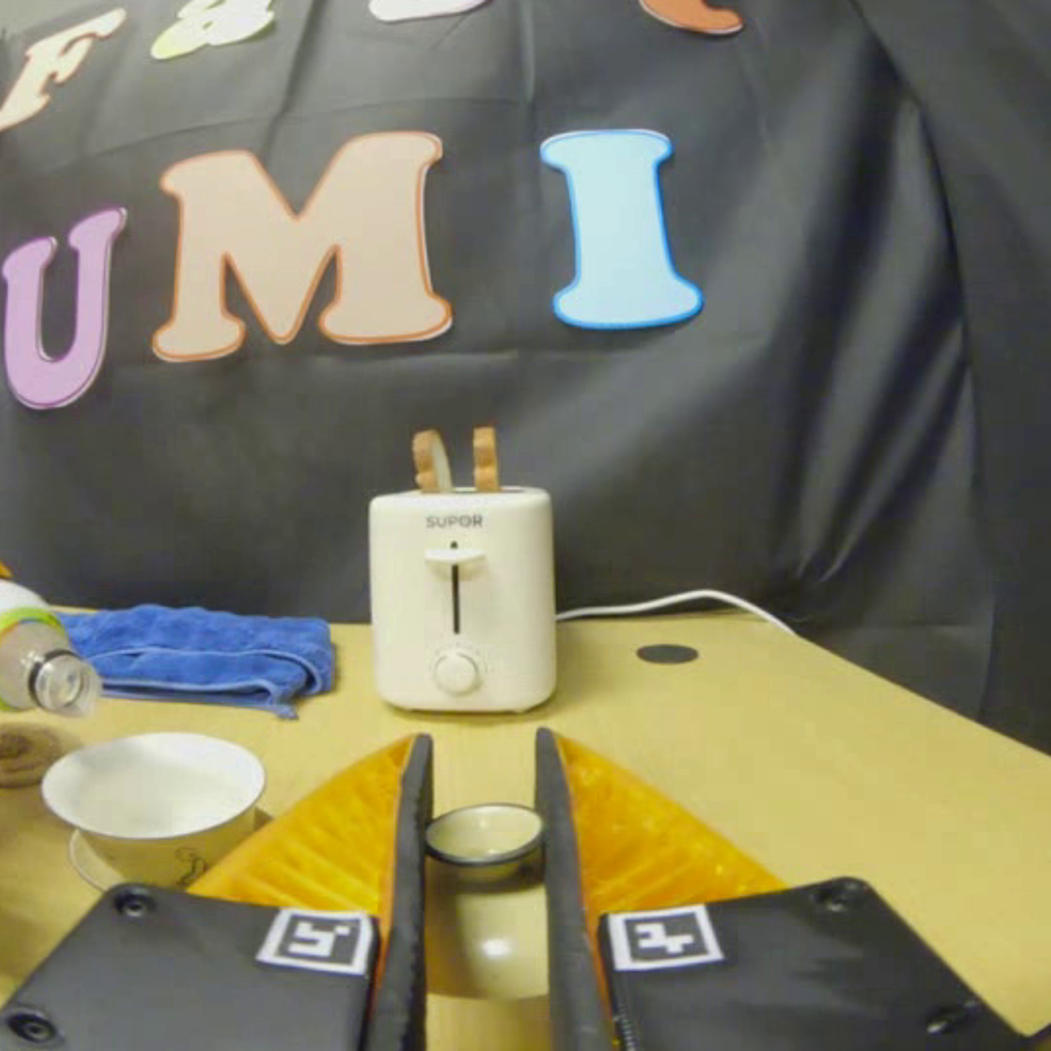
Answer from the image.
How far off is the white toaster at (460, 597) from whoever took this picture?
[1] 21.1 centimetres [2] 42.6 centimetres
[2]
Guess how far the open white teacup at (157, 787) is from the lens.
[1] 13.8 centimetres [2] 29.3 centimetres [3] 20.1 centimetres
[3]
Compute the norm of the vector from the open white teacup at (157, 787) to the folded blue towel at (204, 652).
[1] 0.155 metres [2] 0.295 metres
[2]
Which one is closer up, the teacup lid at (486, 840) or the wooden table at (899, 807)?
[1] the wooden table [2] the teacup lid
[2]
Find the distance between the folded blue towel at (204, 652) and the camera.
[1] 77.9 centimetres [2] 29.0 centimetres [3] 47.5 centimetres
[3]
